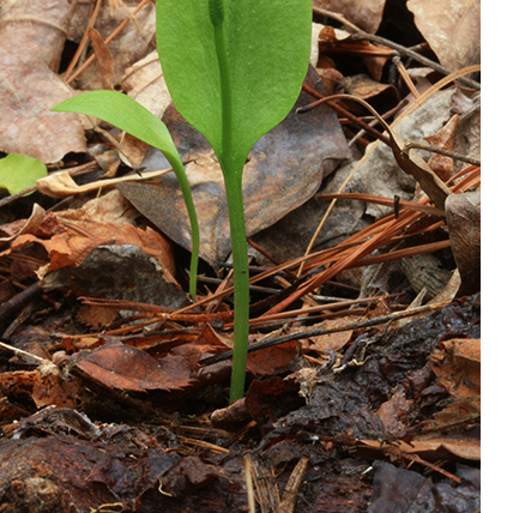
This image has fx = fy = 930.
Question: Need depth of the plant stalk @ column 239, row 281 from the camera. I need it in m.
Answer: 0.185 m.

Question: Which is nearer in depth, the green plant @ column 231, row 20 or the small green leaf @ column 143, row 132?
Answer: The green plant.

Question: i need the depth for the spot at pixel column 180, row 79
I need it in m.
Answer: 0.186 m.

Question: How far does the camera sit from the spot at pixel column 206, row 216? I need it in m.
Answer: 0.256 m.

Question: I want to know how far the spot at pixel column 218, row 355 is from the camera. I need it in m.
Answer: 0.201 m.

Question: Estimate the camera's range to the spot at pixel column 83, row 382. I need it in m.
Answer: 0.194 m.

